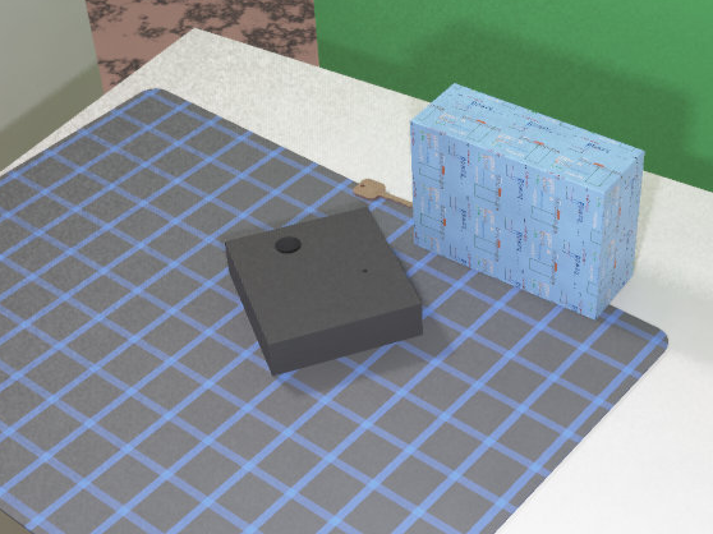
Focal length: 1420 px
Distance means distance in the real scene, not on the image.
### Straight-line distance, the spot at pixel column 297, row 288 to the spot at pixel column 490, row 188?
17 centimetres.

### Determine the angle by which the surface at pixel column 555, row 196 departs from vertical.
0 deg.

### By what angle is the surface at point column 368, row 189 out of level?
2 deg.

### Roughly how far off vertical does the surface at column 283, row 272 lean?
90 deg.

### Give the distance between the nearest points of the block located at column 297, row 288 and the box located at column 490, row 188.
3 centimetres.

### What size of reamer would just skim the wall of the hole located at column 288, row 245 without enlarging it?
2 centimetres.

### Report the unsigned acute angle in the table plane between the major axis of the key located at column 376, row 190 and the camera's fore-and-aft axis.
53 deg.

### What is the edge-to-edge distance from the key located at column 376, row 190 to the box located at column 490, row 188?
3 centimetres.

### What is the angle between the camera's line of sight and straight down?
49 deg.

